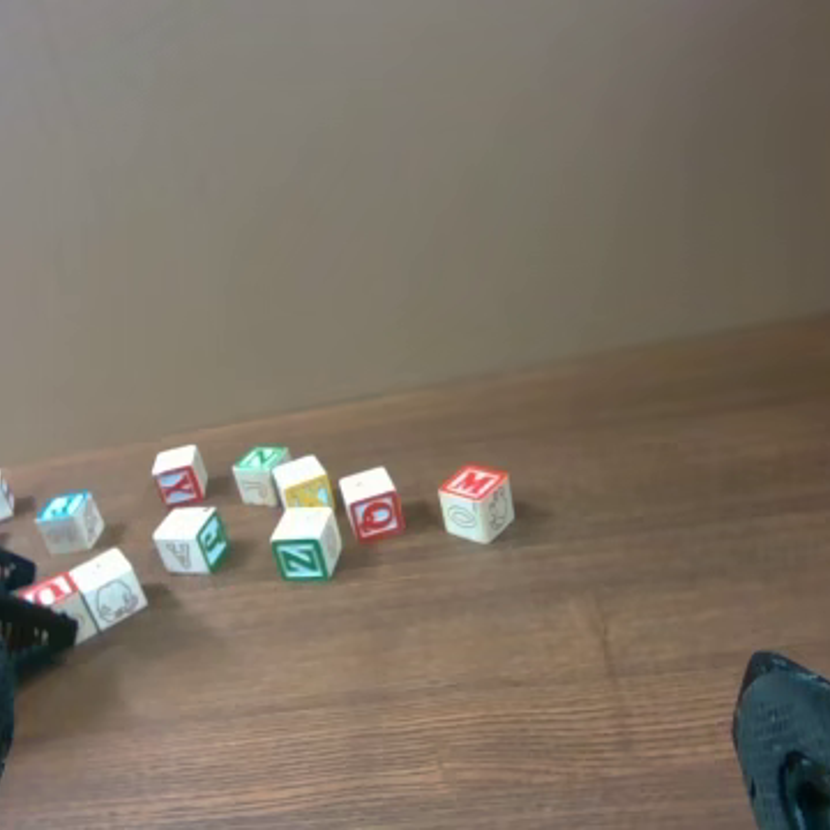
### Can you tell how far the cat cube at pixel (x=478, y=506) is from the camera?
418 mm from the camera.

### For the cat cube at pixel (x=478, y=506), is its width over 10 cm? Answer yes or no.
no

